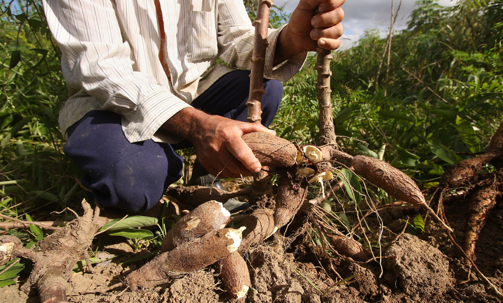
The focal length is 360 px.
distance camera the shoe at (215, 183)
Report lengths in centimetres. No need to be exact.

approximately 76 cm

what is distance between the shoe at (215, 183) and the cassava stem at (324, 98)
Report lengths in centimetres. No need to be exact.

approximately 30 cm

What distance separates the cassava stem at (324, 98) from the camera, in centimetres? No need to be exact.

approximately 61 cm

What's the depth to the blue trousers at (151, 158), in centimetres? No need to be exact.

approximately 59 cm

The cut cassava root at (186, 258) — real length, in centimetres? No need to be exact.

approximately 18 cm

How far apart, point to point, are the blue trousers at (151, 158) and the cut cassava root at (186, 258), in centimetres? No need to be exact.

approximately 18 cm

